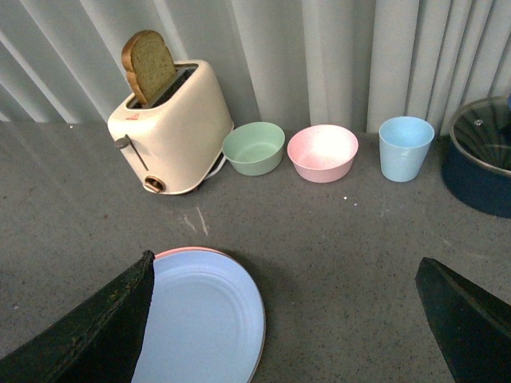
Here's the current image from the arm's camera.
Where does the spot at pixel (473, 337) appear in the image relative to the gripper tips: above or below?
In the image, the spot at pixel (473, 337) is below the gripper tips.
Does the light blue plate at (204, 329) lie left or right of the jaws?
That's left.
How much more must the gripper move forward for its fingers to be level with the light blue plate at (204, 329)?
Something like 0.181 metres.
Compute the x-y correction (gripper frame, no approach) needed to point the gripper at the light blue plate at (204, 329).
Shift 0.072 metres left and 0.270 metres down.
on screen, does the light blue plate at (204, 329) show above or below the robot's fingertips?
The light blue plate at (204, 329) appears below the robot's fingertips in the photo.
